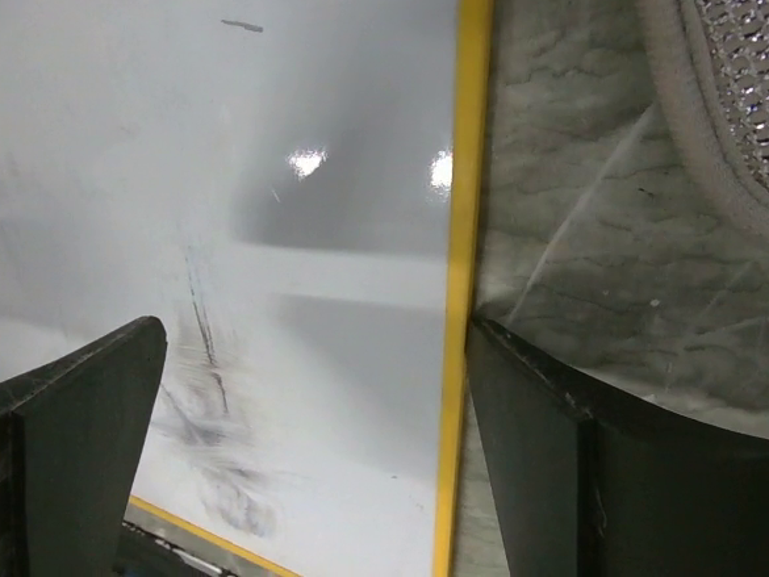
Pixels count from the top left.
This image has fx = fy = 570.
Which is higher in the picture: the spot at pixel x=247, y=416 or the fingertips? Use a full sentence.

In the picture, the fingertips appear higher than the spot at pixel x=247, y=416.

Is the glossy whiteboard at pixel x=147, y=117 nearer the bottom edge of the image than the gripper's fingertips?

No.

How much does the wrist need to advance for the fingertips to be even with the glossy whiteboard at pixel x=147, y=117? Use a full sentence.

The remaining forward travel before the fingers are even with the glossy whiteboard at pixel x=147, y=117 is 0.057 meters.

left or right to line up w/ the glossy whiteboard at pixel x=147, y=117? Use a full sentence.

With the gripper as reference, the glossy whiteboard at pixel x=147, y=117 sits to the left.

